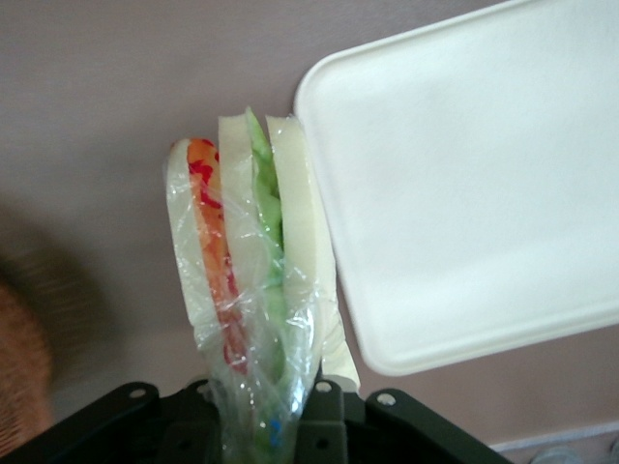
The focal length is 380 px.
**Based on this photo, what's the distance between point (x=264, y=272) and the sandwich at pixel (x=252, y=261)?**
About 5 mm.

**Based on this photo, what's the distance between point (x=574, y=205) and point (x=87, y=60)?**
About 361 mm.

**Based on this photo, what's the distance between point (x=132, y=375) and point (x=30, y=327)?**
About 92 mm.

